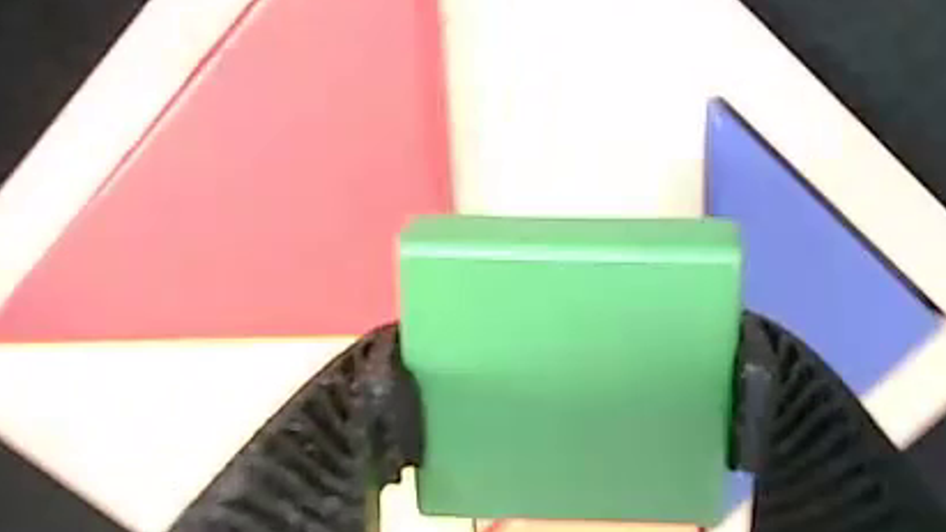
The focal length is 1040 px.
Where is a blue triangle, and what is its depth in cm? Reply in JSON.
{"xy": [809, 245], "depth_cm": 16.0}
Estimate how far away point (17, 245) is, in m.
0.153
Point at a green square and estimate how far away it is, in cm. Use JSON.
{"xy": [569, 346], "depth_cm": 12.2}
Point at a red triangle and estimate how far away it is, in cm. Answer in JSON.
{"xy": [265, 173], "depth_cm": 15.3}
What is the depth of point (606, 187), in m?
0.157
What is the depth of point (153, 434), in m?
0.167
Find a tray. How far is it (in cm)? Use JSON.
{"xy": [574, 47], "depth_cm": 15.0}
